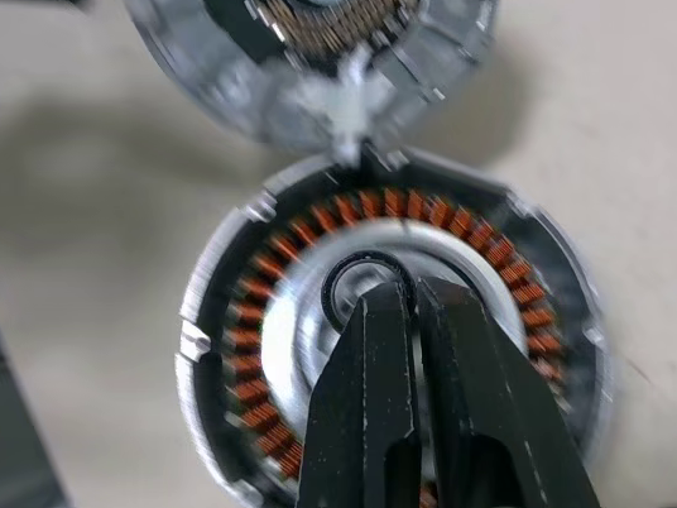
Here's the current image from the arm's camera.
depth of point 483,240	0.124 metres.
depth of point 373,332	0.077 metres.
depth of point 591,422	0.115 metres.
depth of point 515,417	0.063 metres.
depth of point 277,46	0.122 metres.
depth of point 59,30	0.173 metres.
